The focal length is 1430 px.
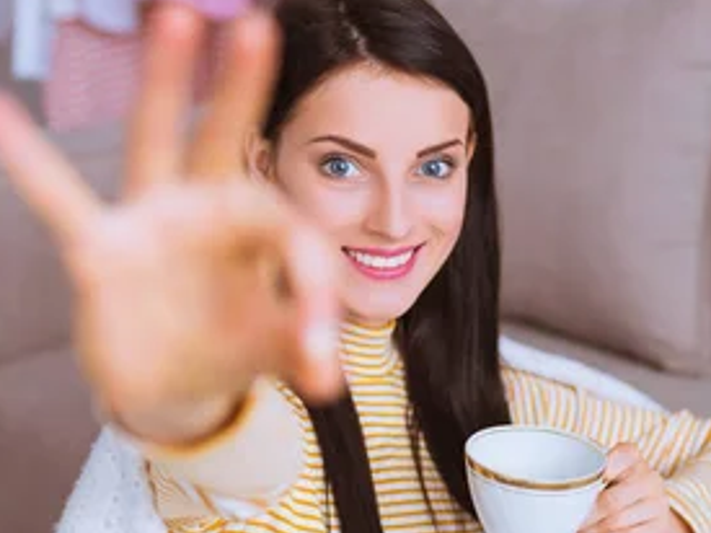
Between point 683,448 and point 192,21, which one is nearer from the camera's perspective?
point 192,21

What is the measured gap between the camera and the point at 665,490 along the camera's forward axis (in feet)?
3.15

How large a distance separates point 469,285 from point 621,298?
0.60 metres

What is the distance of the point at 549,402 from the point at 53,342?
871 mm

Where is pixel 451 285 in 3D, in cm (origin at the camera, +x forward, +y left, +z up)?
(94, -6, -1)

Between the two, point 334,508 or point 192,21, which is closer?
point 192,21

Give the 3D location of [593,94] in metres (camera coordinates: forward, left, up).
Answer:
(1.51, -0.25, 0.18)

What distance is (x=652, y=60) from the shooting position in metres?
1.49

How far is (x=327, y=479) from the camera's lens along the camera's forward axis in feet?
2.88

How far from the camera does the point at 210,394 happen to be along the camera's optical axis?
0.44 metres

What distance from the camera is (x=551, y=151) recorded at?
1.52m

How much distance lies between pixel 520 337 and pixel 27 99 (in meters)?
1.62

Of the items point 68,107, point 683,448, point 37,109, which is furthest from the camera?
point 37,109

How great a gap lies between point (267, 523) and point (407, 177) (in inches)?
9.1

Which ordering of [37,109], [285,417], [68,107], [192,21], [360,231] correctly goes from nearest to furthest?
[192,21] → [285,417] → [360,231] → [68,107] → [37,109]

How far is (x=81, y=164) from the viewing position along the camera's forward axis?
1.73m

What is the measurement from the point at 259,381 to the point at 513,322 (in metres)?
1.17

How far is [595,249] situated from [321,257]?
1.15 m

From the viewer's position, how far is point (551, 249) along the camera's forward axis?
154cm

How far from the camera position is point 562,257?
1536 mm

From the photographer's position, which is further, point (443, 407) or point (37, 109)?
point (37, 109)

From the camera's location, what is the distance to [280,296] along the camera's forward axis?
1.46ft

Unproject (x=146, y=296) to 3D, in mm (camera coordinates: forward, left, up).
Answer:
(408, 58, -8)
